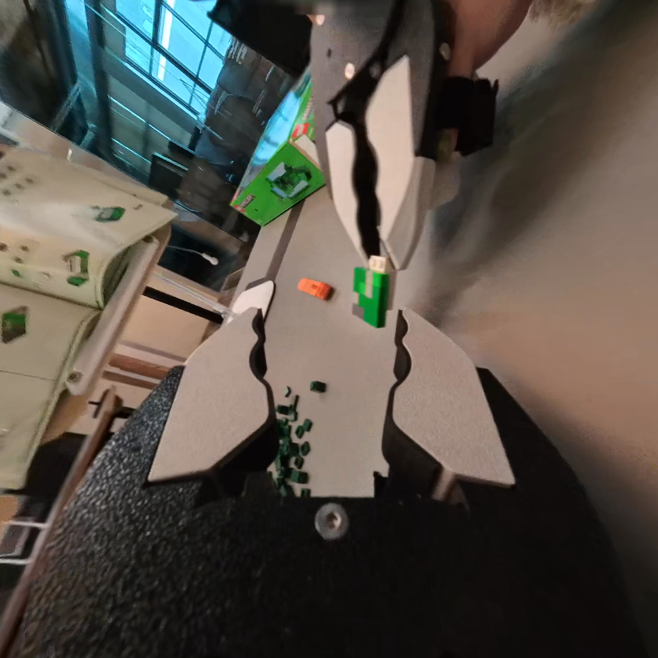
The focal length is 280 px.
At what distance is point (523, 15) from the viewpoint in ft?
0.481

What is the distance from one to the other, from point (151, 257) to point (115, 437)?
1.239ft

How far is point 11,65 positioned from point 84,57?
3.414 ft

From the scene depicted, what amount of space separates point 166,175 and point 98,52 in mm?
1647

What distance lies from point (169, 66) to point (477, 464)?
652.4 cm

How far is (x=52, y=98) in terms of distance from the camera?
384.0 cm

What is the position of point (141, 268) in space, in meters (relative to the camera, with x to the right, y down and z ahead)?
(-0.243, -0.079, 0.357)

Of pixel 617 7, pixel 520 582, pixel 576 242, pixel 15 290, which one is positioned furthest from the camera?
pixel 15 290

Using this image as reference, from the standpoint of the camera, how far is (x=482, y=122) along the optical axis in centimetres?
14.7

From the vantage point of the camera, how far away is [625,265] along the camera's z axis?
0.113m

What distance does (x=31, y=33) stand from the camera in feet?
10.949

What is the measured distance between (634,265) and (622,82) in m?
0.107

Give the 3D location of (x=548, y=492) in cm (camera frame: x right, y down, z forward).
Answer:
(4.6, 3.4, 5.8)

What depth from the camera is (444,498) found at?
0.065 m

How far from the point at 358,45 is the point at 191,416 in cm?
18.0

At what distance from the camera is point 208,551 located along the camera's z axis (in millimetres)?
45

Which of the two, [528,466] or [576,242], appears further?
[576,242]

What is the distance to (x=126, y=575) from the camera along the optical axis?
0.043m

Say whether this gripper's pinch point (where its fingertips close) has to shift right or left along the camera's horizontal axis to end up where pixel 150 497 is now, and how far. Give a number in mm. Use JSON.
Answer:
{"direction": "left", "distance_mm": 36}

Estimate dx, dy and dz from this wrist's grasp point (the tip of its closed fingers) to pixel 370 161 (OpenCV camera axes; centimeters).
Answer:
(2.5, -9.1, 2.2)

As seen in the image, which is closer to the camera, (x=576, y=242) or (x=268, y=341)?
(x=576, y=242)

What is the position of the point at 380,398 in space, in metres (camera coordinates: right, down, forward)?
(0.034, 0.046, 0.185)

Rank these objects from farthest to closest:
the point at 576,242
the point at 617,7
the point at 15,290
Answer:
the point at 15,290 > the point at 617,7 > the point at 576,242

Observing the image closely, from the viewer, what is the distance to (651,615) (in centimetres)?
8.0

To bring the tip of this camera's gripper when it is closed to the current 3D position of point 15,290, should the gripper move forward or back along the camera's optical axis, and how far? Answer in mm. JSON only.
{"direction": "forward", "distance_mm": 153}

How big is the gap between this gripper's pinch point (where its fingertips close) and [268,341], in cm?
23.0

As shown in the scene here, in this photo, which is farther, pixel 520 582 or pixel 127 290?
pixel 127 290
